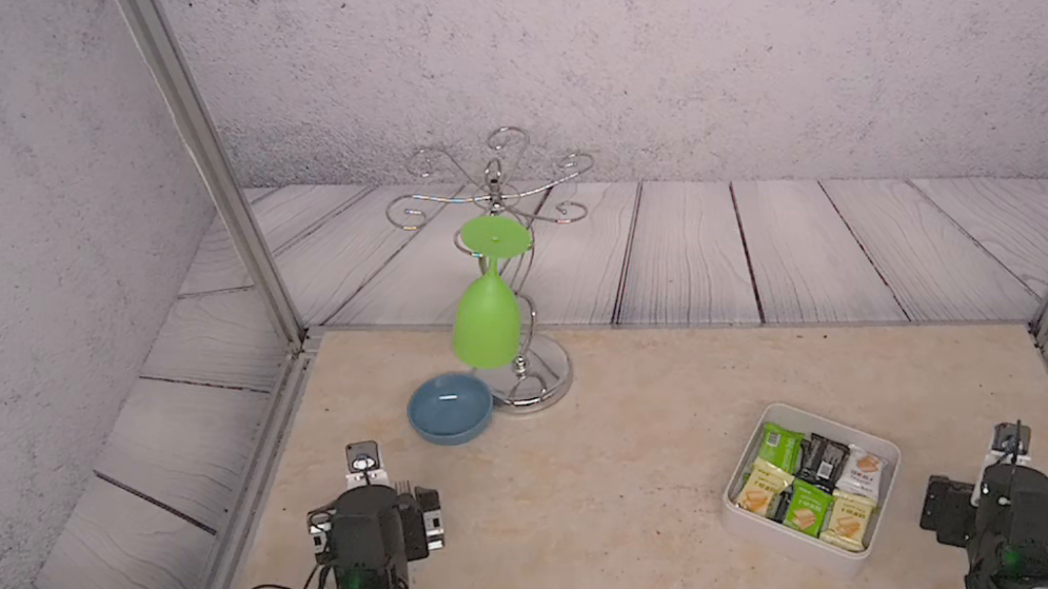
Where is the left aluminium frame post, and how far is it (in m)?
(208, 140), 0.999 m
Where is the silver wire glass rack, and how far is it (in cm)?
(532, 383), 118.6 cm
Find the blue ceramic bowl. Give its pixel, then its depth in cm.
(449, 408), 111.6 cm
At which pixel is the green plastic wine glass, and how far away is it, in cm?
(486, 327), 93.2 cm
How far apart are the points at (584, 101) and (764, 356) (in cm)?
45.9
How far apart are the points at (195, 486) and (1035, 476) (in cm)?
98.0
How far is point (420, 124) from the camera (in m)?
1.02
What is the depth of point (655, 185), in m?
1.09
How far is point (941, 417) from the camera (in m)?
1.13
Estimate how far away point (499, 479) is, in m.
1.07
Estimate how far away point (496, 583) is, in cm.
96.4
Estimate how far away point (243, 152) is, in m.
1.04
